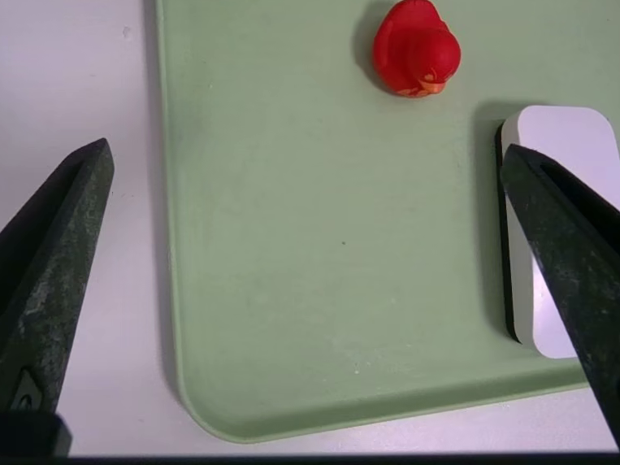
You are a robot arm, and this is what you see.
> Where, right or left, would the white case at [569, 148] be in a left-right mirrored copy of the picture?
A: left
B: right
A: left
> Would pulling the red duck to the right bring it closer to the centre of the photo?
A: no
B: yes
A: no
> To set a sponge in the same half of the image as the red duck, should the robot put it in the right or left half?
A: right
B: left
A: right
